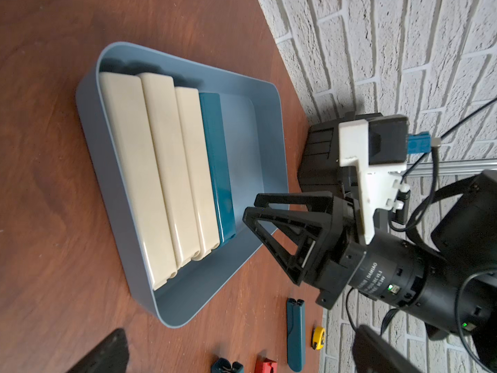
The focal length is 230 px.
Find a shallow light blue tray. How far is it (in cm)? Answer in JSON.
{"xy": [249, 96], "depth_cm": 34.1}
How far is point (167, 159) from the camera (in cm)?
17.3
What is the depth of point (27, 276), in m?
0.135
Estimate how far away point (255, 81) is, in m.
0.285
